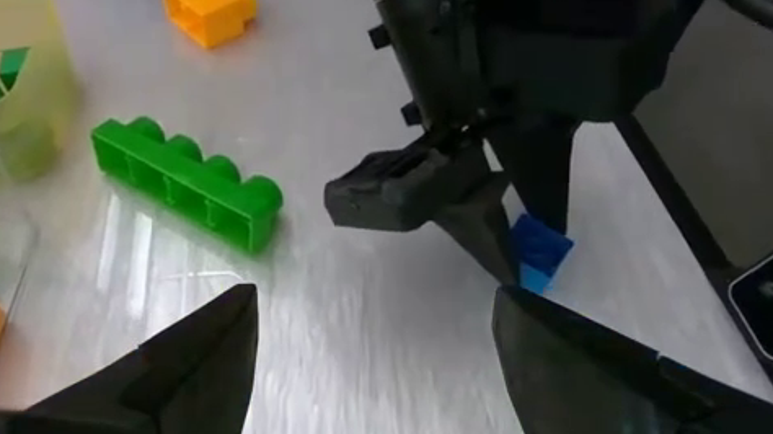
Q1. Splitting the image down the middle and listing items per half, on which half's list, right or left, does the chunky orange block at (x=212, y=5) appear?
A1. Left

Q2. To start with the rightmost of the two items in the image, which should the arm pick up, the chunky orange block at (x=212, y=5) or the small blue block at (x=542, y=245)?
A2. The small blue block

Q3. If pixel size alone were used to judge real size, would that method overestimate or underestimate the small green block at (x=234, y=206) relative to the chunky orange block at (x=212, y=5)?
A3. Overestimate

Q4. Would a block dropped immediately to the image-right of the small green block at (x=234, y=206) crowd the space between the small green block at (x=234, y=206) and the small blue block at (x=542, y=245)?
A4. Yes

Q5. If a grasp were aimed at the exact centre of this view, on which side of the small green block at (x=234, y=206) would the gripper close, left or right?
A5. Right

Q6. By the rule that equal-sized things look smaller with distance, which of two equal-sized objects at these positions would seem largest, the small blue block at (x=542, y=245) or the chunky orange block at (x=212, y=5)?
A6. The small blue block

